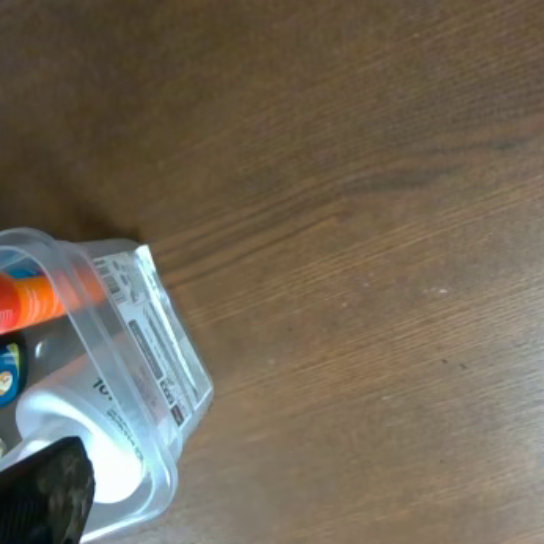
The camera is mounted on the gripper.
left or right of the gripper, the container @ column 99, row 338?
Left.

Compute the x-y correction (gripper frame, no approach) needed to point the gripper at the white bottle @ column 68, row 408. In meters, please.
Left 0.110 m, then down 0.064 m.

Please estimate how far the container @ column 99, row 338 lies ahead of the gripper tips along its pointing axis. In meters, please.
About 0.107 m.

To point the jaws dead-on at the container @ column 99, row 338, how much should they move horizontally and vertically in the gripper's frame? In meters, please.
Left 0.097 m, then down 0.037 m.

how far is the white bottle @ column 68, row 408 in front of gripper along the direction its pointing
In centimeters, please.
About 9.5 cm.

